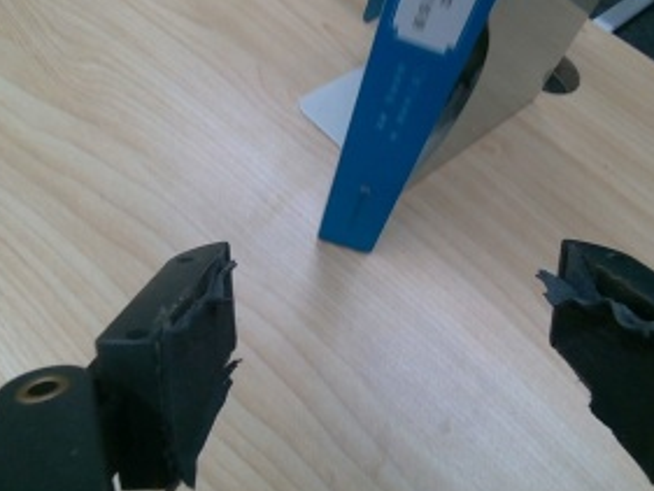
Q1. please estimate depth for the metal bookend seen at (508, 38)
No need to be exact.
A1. roughly 0.21 m

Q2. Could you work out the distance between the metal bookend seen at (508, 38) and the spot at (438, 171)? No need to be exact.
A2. roughly 0.09 m

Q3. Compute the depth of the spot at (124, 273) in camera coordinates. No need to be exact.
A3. roughly 0.23 m

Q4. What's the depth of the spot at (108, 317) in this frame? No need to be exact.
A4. roughly 0.22 m

